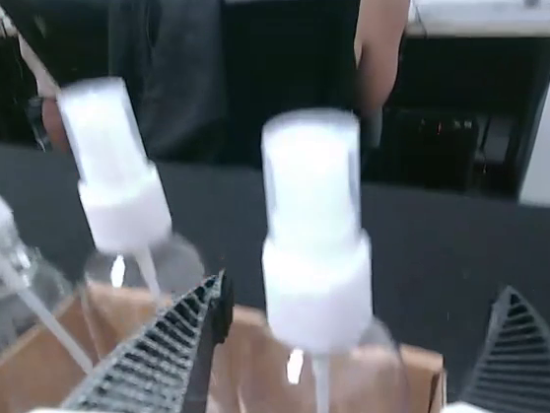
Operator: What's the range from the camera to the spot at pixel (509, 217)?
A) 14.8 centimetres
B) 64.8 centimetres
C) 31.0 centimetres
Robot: C
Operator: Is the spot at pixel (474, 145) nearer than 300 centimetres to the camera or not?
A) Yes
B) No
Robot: A
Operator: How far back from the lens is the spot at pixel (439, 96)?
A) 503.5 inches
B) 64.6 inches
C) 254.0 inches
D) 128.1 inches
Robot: B
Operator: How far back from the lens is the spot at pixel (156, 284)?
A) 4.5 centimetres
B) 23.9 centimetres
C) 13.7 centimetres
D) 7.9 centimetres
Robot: C
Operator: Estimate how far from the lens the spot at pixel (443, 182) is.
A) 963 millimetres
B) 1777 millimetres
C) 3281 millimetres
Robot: B
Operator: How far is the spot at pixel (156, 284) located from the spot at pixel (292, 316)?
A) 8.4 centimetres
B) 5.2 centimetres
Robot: B
